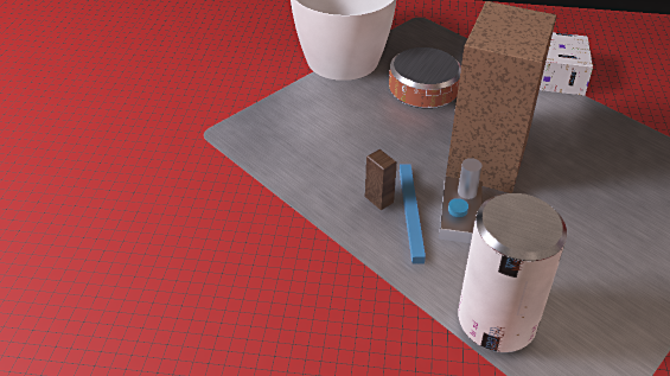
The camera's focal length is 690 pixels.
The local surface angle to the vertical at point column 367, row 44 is 10 degrees.
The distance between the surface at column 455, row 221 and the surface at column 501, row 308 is 138 millimeters.
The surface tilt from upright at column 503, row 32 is 90 degrees.
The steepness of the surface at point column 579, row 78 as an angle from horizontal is 90 degrees.
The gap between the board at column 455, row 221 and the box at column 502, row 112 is 7 millimeters.
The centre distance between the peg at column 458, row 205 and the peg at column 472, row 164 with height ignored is 27 millimeters.
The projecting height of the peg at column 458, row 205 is 6 millimeters.
